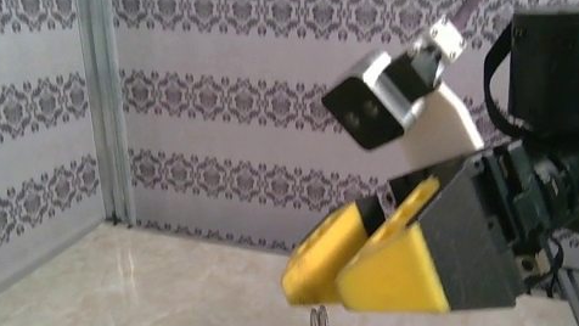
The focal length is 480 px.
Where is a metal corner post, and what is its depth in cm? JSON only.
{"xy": [94, 46], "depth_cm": 73.7}
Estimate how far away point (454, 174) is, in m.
0.189
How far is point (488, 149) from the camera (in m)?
0.215
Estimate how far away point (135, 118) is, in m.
0.793
